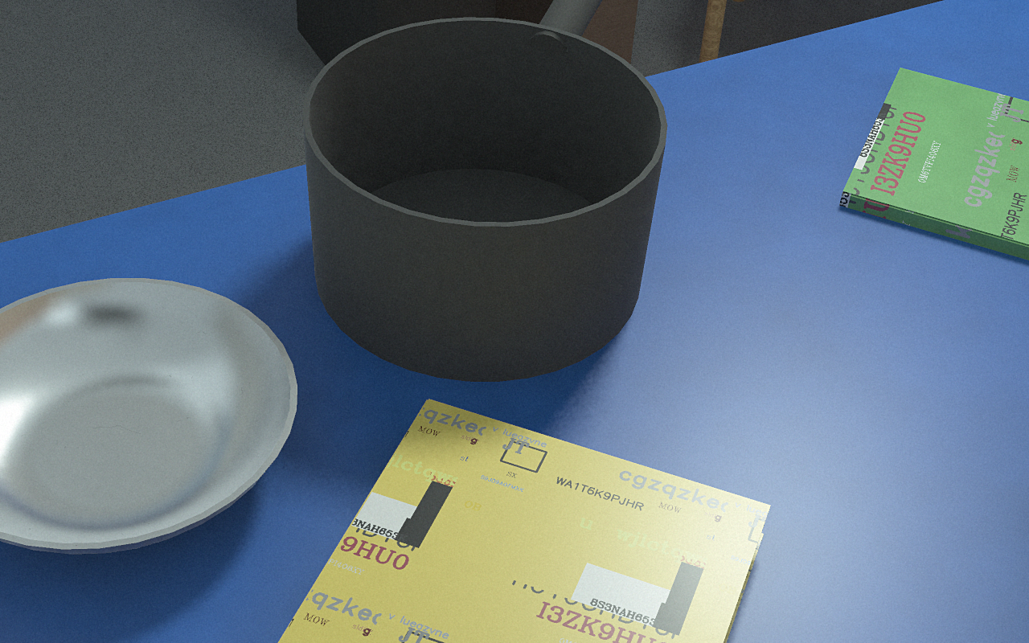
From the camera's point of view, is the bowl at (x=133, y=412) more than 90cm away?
No
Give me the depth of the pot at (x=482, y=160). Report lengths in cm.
84.0
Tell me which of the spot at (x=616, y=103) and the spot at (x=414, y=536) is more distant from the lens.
spot at (x=616, y=103)
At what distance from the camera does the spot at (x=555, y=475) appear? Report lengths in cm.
65.9
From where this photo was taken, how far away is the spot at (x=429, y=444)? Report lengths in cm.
66.8
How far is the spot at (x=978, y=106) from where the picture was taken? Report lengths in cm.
90.6
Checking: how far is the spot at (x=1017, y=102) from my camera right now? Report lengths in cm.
91.1
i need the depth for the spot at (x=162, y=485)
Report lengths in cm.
66.3
